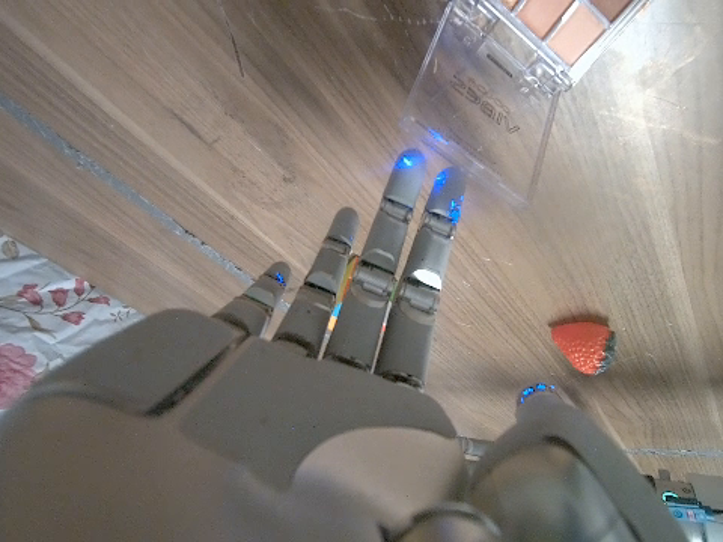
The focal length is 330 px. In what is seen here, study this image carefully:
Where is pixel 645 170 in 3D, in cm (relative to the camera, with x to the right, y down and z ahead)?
(16.6, -5.4, 19.1)

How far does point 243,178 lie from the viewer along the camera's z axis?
0.901ft

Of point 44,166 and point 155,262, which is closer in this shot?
point 44,166

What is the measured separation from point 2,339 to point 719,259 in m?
0.719

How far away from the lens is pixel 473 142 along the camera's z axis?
20.5 cm

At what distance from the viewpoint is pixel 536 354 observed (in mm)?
354

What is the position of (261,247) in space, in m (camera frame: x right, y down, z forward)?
(-0.098, -0.021, 0.335)

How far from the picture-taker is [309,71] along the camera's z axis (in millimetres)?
200

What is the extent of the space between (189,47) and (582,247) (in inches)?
11.34

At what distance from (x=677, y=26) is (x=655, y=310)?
20.7cm

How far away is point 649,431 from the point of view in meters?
0.420

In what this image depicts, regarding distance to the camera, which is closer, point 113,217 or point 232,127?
point 232,127

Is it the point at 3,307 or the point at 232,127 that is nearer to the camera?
the point at 232,127

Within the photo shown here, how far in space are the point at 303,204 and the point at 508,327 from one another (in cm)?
22.8

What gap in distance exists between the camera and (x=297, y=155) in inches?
9.65

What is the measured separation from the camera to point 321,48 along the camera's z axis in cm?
19.0

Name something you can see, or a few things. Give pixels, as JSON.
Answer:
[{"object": "clear lid", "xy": [487, 103]}]

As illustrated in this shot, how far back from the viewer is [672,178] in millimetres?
190
